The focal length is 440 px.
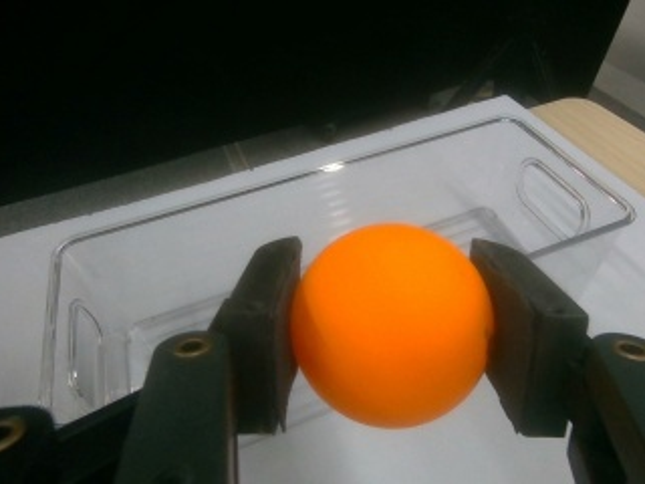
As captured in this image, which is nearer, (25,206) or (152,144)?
(152,144)

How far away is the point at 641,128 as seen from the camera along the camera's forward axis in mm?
1477

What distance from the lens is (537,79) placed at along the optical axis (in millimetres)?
1302

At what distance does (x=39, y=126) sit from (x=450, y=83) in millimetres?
1163

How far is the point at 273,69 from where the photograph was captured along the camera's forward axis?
1.156m

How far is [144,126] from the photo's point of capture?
114.6cm

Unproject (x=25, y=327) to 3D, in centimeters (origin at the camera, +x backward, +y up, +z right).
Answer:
(-26.9, -5.1, -17.7)

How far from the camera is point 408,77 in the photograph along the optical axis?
4.455 feet

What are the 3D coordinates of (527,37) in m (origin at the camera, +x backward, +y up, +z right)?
(-1.227, 0.590, 0.591)

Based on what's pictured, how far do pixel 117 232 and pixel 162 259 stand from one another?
1.12 inches

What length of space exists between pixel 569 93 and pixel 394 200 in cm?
130.0

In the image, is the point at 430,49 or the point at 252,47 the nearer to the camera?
the point at 252,47

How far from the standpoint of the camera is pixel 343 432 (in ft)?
0.694

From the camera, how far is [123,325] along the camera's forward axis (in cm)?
25.5

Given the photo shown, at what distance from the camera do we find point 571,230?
239 mm

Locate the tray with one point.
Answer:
(561, 202)

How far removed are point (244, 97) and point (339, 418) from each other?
3.637 ft

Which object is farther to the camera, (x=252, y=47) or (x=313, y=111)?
(x=313, y=111)

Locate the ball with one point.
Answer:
(388, 325)
